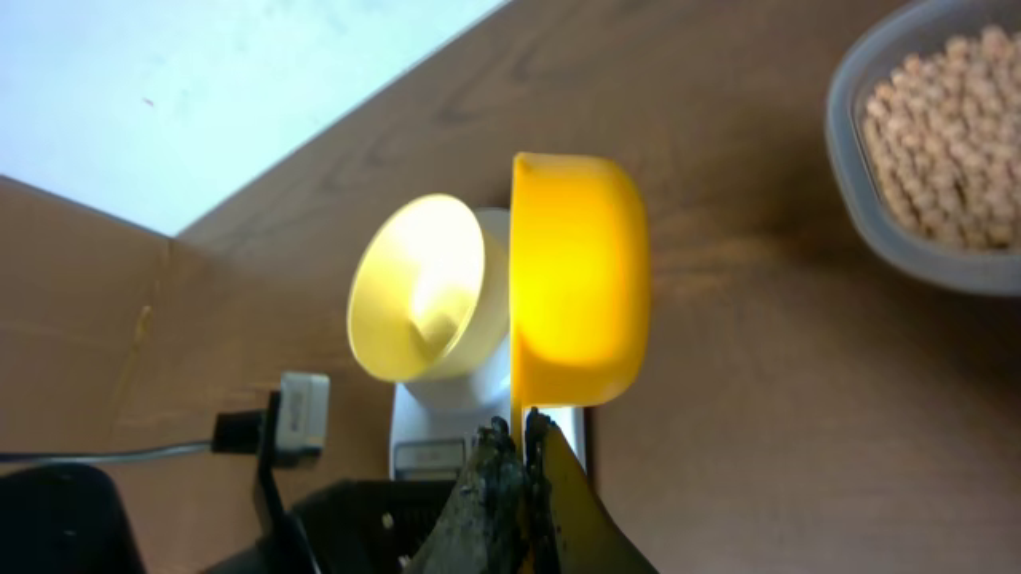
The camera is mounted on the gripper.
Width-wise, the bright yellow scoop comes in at 2.8 centimetres.
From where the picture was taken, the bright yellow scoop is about 10.2 centimetres away.
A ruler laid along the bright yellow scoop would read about 5.3 centimetres.
